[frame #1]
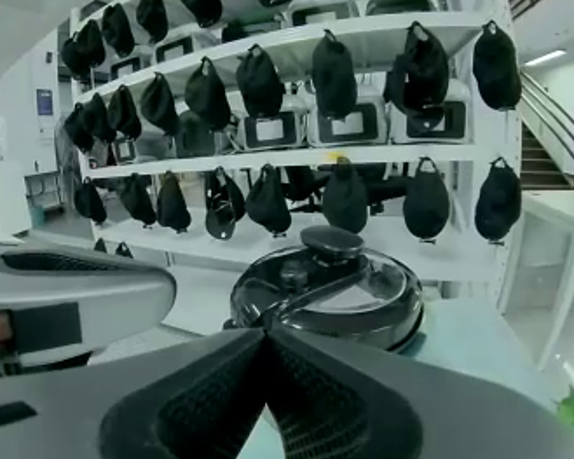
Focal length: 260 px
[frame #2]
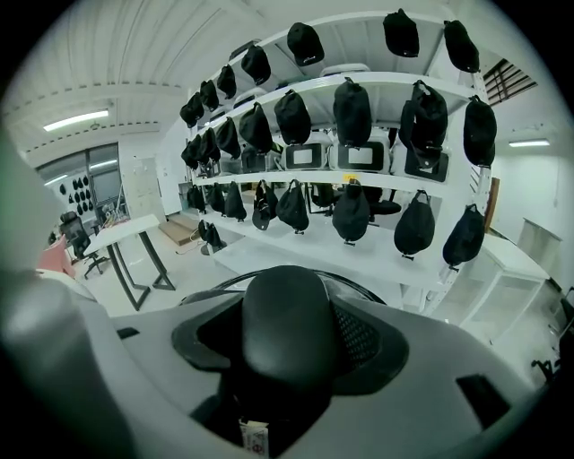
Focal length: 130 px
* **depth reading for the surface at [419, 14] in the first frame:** 61.3 centimeters.
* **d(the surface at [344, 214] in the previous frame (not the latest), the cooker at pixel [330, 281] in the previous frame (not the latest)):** 54.4 centimeters.
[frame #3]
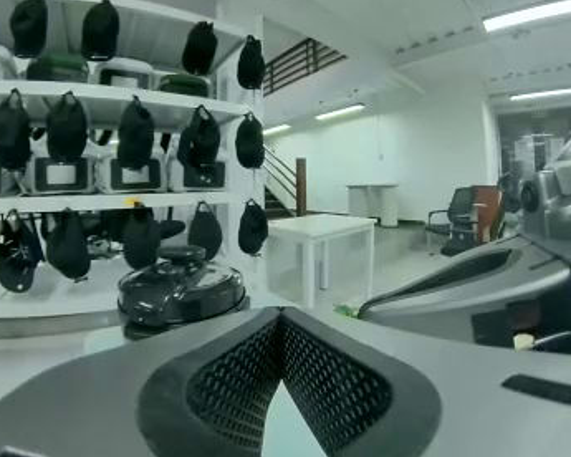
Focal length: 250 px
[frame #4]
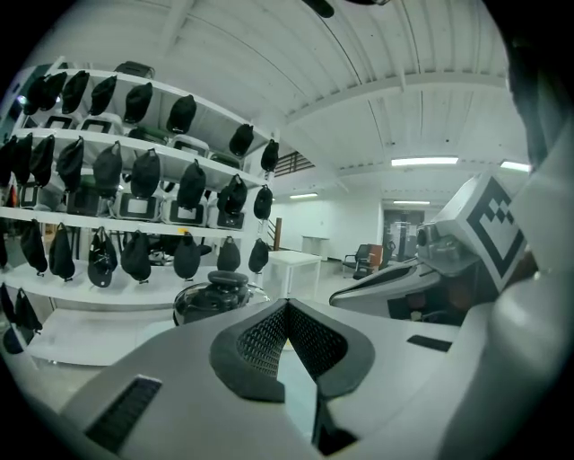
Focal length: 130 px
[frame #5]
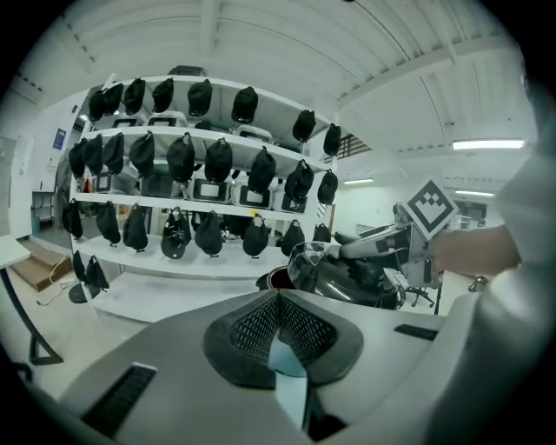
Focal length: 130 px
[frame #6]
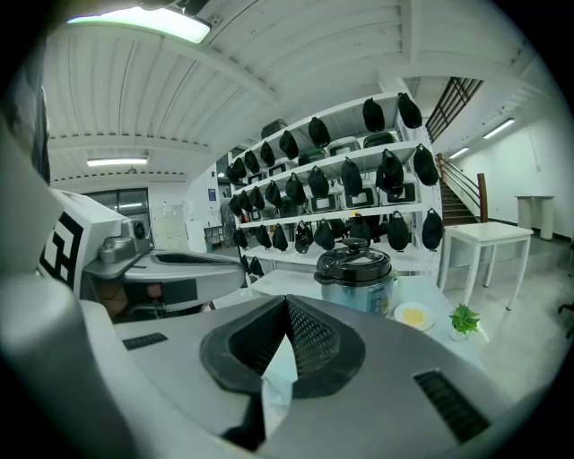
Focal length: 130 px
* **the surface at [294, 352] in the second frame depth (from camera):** 6.5 centimeters.
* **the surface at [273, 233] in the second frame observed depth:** 89.6 centimeters.
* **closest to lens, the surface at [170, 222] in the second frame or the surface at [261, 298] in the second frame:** The surface at [261, 298] in the second frame.
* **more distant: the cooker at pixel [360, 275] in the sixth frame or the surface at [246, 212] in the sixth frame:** The surface at [246, 212] in the sixth frame.
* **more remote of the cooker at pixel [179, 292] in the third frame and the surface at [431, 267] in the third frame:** The surface at [431, 267] in the third frame.
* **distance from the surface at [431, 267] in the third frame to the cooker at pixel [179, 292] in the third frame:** 320.2 centimeters.
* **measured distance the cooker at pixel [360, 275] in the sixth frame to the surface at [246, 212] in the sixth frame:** 153.1 centimeters.
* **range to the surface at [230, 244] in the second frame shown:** 170.6 centimeters.
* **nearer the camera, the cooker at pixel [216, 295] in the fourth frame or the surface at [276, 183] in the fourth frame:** The cooker at pixel [216, 295] in the fourth frame.
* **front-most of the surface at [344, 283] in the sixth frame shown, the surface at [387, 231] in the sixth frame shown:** The surface at [344, 283] in the sixth frame shown.
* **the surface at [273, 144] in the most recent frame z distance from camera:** 127.4 centimeters.
